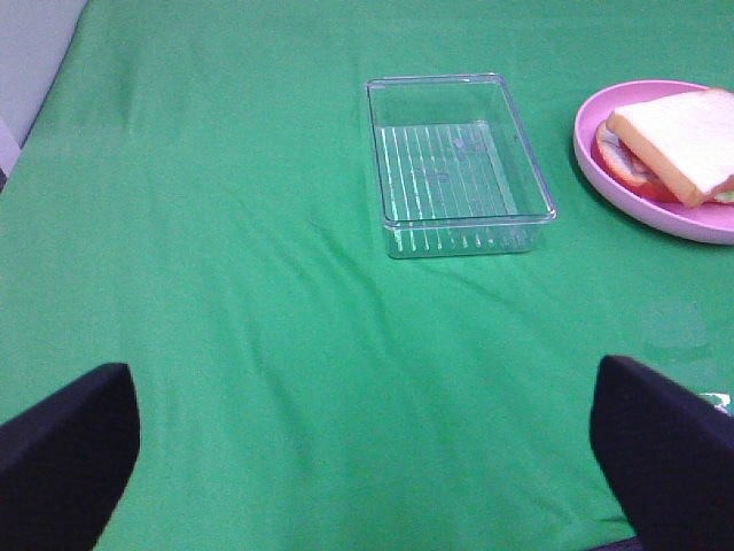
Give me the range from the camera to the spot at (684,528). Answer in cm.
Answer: 9.2 cm
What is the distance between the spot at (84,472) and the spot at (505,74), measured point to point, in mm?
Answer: 624 mm
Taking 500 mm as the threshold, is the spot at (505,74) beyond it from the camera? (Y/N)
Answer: Y
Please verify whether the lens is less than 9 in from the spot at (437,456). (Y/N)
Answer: N
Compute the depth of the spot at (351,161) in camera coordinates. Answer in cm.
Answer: 54.1 cm
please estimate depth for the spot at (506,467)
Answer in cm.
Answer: 35.9 cm
